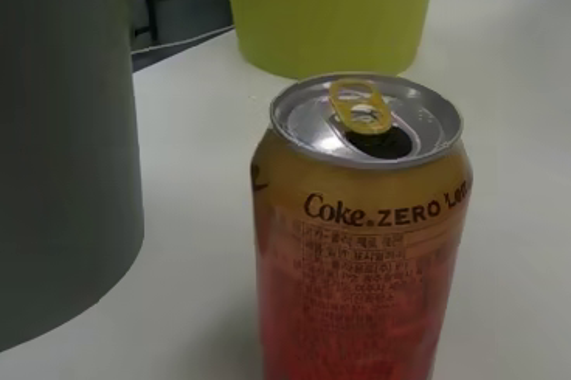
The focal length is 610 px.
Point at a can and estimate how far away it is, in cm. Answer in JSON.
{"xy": [359, 259], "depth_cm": 16.8}
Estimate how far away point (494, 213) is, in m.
0.364
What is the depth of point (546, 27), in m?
0.628
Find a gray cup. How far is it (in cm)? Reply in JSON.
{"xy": [62, 44], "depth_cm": 21.2}
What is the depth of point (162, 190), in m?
0.359
